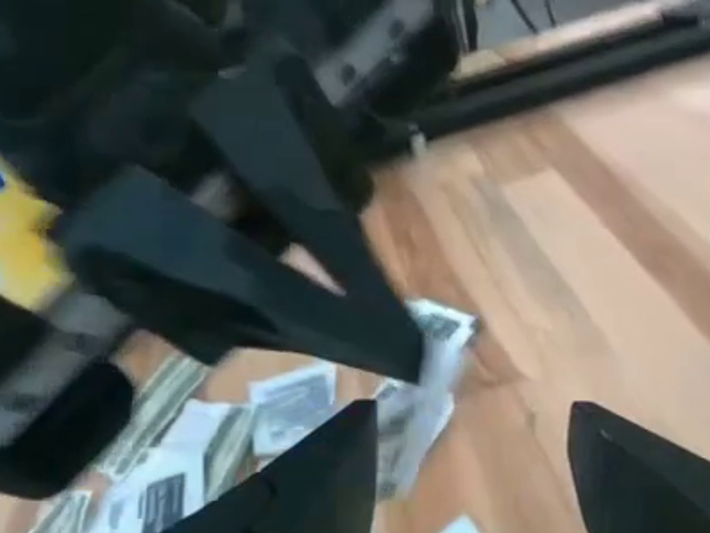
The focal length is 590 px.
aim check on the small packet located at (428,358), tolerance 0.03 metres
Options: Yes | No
Yes
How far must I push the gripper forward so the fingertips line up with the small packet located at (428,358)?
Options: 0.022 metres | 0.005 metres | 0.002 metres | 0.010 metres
0.022 metres
